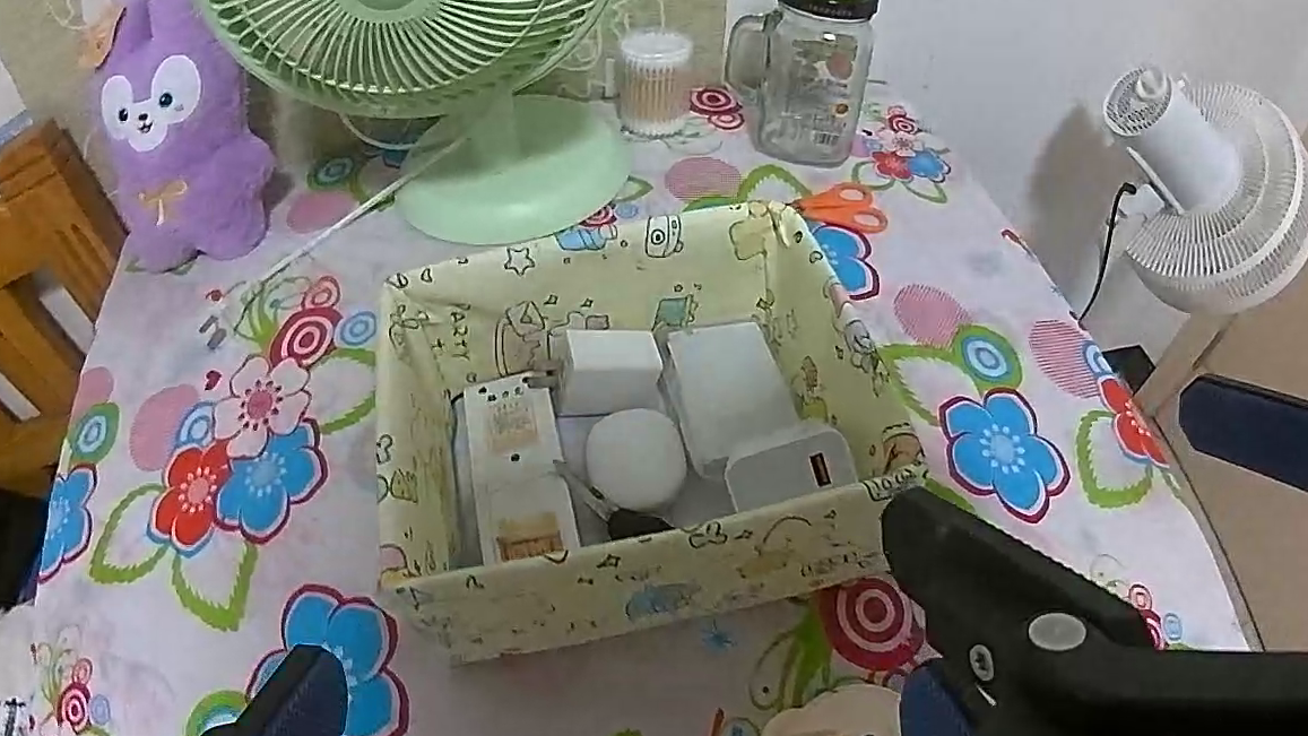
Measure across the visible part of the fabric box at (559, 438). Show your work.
Real span ≈ 20.1 cm
Opposite edges: (377, 478), (887, 368)
Span in pixels = √((887 - 377)² + (478 - 368)²) = 522 px
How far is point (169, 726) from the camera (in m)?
0.287
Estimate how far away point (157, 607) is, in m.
0.321
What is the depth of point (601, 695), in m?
0.298
